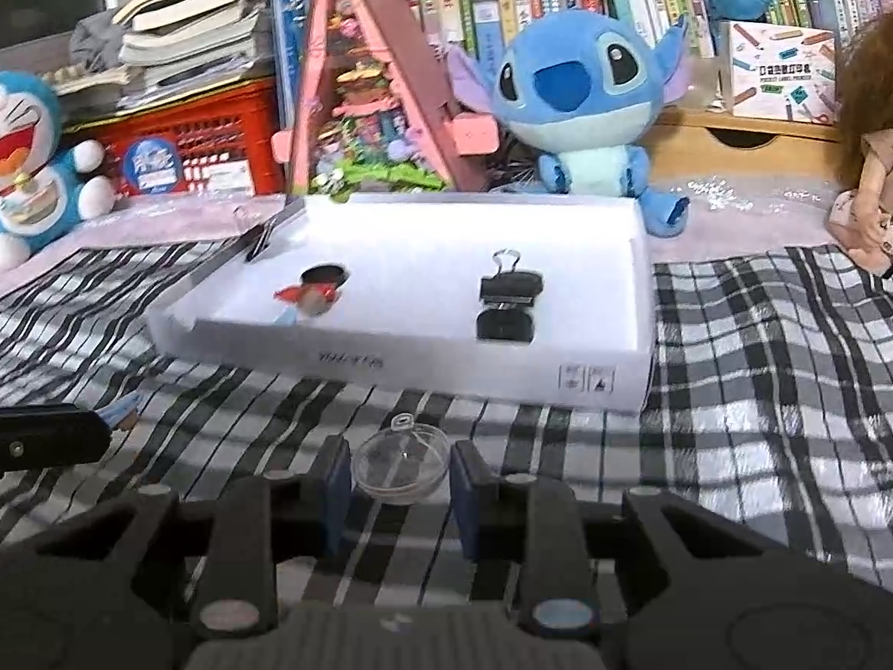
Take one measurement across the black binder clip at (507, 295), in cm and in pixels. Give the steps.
True span: about 3.5 cm
Opposite edges: (479, 293), (536, 298)
Span in the image = sqrt((536 - 479)^2 + (298 - 293)^2) = 57 px
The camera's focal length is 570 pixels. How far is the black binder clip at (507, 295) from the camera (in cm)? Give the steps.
Depth = focal length * true span / span in the image = 570 * 3.5 / 57 = 35.0 cm
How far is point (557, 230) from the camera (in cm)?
44.1
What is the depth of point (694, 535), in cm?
7.3
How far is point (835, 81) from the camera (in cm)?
40.3
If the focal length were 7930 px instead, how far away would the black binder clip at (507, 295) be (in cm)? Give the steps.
Depth = focal length * true span / span in the image = 7930 * 3.5 / 57 = 486.9 cm
